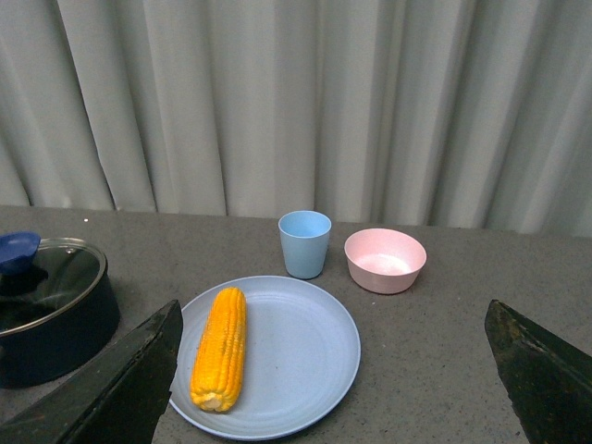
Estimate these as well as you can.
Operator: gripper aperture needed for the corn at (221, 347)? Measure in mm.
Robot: 49mm
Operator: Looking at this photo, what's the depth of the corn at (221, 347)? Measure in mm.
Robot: 383mm
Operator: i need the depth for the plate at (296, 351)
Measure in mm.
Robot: 439mm
